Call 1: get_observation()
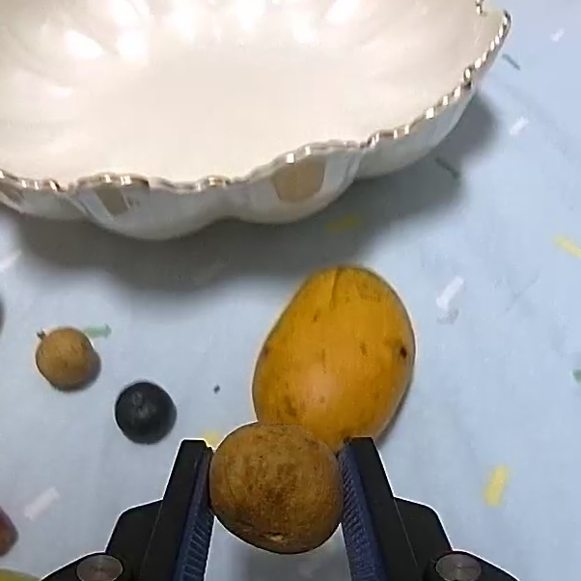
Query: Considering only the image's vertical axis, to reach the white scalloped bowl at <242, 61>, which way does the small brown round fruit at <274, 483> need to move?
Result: Up
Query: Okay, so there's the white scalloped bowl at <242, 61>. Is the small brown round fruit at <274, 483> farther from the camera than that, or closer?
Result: Closer
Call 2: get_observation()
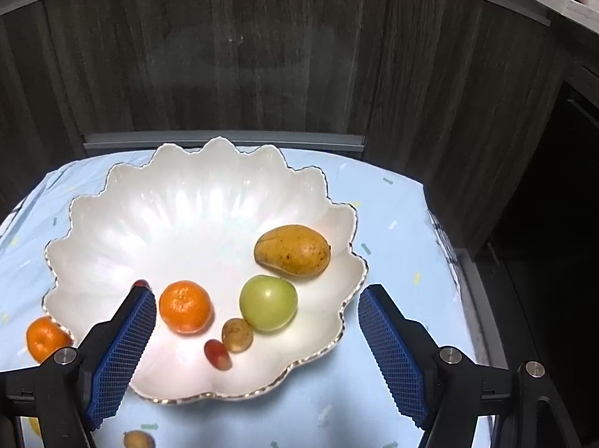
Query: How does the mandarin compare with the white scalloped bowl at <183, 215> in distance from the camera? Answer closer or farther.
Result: Closer
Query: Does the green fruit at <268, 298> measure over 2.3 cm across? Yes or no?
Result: Yes
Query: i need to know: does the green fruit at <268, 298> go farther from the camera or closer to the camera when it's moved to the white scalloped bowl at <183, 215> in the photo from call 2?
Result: Farther
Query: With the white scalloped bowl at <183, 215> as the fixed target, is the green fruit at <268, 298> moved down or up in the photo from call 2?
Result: Up
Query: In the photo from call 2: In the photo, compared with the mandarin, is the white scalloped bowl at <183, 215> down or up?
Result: Up
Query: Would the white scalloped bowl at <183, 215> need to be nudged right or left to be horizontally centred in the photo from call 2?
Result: Right
